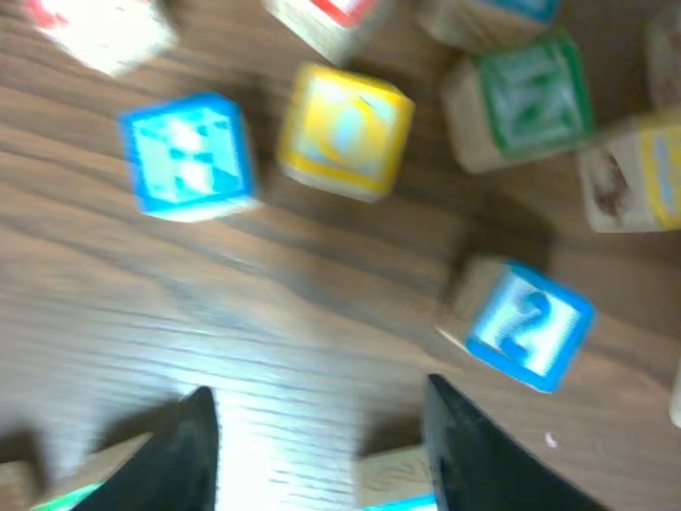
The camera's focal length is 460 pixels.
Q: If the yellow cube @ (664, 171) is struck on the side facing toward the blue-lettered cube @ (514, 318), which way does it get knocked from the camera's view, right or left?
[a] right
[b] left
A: a
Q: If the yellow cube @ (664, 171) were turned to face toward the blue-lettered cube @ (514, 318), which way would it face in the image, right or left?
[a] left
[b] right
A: a
